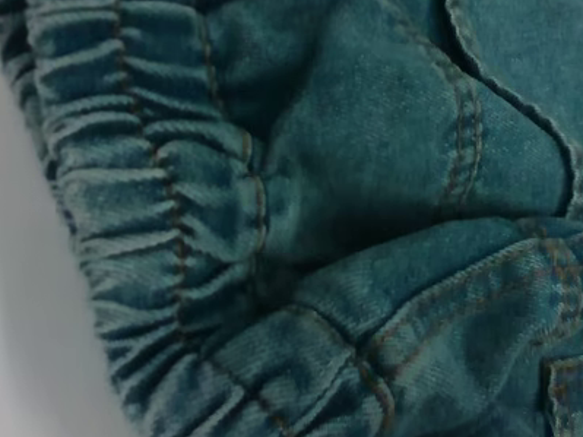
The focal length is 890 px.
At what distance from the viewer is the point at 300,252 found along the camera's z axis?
0.204m

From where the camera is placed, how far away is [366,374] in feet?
0.630

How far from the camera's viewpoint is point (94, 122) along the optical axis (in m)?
0.177

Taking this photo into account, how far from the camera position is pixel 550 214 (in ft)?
0.816

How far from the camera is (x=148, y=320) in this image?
0.590ft

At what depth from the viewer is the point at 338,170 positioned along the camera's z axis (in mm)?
209

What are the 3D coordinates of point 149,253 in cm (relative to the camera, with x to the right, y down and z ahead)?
(-2.8, 0.7, 17.9)

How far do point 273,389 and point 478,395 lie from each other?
57 mm

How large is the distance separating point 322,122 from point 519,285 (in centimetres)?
6.7

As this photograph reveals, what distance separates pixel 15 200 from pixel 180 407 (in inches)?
2.03

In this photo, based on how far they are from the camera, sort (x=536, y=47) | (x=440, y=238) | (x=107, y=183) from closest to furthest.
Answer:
(x=107, y=183) < (x=440, y=238) < (x=536, y=47)

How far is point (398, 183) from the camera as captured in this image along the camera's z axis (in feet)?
0.714

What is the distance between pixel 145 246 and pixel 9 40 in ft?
0.159

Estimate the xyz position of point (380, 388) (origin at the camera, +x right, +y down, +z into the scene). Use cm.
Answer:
(1.9, 3.7, 19.3)

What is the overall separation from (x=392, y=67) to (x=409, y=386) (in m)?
0.078

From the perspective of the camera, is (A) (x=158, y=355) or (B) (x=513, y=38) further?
(B) (x=513, y=38)

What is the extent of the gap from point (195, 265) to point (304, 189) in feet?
0.114

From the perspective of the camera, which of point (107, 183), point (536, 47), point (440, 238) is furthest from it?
point (536, 47)

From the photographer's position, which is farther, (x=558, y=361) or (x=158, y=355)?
(x=558, y=361)

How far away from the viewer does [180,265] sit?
0.598 feet

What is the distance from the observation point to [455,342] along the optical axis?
0.690 feet

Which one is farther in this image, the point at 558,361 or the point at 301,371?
the point at 558,361

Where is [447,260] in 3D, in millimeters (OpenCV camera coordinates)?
(39, 10, 218)
